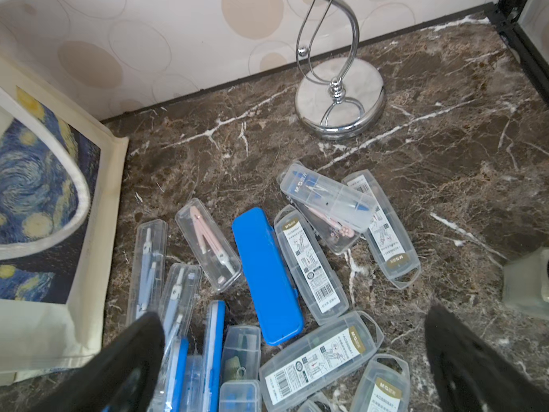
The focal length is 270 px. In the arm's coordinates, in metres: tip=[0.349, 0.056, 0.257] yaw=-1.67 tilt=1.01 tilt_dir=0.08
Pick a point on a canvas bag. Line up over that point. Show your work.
Canvas bag: at (4, 319)
Spot straight below the gripper: (349, 331)
Offset right in the picture ≈ -0.343 m
Offset up in the picture ≈ 0.006 m
Picture right, in the arm's axes = (cos(yaw), sin(yaw)) = (cos(-1.67), sin(-1.67)) = (-0.099, -0.995)
Picture up, in the arm's axes = (-sin(yaw), cos(yaw)) = (0.995, -0.099)
Move = offset right * picture right + offset up * picture up = -0.343 * (-0.099, -0.995) + 0.006 * (0.995, -0.099) = (0.040, 0.341) m
New position = tip + move = (0.349, 0.056) + (0.040, 0.341) = (0.389, 0.397) m
Distance to move = sqrt(0.040^2 + 0.341^2) = 0.343 m
Lined up before the move (within 0.02 m)? 0.343 >= 0.02, so no
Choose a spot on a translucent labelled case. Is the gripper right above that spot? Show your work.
Translucent labelled case: at (215, 254)
Spot straight below the gripper: (349, 331)
Offset right in the picture ≈ -0.177 m
Offset up in the picture ≈ 0.087 m
Picture right, in the arm's axes = (cos(yaw), sin(yaw)) = (cos(-1.67), sin(-1.67)) = (-0.099, -0.995)
Picture up, in the arm's axes = (-sin(yaw), cos(yaw)) = (0.995, -0.099)
Move = offset right * picture right + offset up * picture up = -0.177 * (-0.099, -0.995) + 0.087 * (0.995, -0.099) = (0.104, 0.168) m
New position = tip + move = (0.349, 0.056) + (0.104, 0.168) = (0.453, 0.224) m
Distance to move = sqrt(0.104^2 + 0.168^2) = 0.198 m
Lined up (within 0.02 m)? 0.198 >= 0.02, so no
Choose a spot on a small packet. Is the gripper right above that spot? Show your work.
Small packet: at (148, 266)
Spot straight below the gripper: (349, 331)
Offset right in the picture ≈ -0.285 m
Offset up in the picture ≈ 0.076 m
Picture right, in the arm's axes = (cos(yaw), sin(yaw)) = (cos(-1.67), sin(-1.67)) = (-0.099, -0.995)
Picture up, in the arm's axes = (-sin(yaw), cos(yaw)) = (0.995, -0.099)
Move = offset right * picture right + offset up * picture up = -0.285 * (-0.099, -0.995) + 0.076 * (0.995, -0.099) = (0.104, 0.276) m
New position = tip + move = (0.349, 0.056) + (0.104, 0.276) = (0.453, 0.332) m
Distance to move = sqrt(0.104^2 + 0.276^2) = 0.295 m
Lined up (within 0.02 m)? 0.295 >= 0.02, so no
